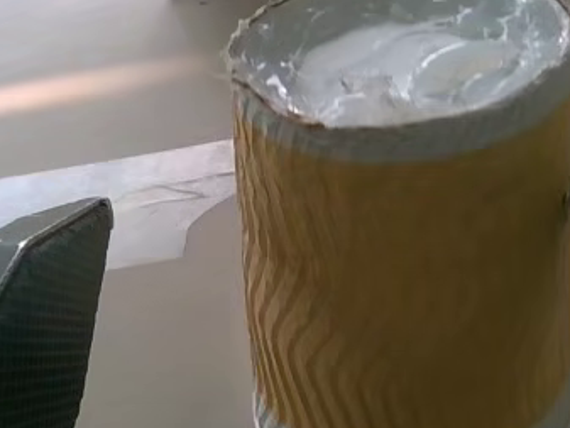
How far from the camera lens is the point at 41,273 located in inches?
3.02

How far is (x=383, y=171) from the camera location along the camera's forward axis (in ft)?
0.274

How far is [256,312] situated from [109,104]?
6.85 inches

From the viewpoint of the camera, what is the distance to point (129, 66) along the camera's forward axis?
28.9 cm

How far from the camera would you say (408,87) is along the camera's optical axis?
3.42 inches

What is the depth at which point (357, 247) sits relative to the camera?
3.55 inches

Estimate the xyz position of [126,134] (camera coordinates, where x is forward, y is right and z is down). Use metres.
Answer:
(0.240, -0.057, -0.029)

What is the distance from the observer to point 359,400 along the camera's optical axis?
0.103 metres

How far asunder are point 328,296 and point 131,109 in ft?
0.592

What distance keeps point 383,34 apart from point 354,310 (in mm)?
42

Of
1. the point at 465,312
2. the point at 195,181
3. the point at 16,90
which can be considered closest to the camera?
the point at 465,312

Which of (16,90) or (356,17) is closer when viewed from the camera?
(356,17)

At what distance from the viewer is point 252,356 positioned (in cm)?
12.4

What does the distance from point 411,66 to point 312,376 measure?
0.163 feet

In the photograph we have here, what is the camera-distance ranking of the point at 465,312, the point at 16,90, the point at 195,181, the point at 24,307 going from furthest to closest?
the point at 16,90
the point at 195,181
the point at 465,312
the point at 24,307

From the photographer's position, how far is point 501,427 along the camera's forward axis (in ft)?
0.349

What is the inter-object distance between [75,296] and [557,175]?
0.067 meters

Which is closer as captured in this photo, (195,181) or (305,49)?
(305,49)

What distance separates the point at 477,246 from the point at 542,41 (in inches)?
1.18

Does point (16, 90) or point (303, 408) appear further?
point (16, 90)

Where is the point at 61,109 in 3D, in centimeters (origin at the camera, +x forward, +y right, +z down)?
(26.6, -8.9, -4.2)

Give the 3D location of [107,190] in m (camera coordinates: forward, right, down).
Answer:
(0.213, -0.057, -0.008)

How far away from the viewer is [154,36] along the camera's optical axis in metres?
0.311
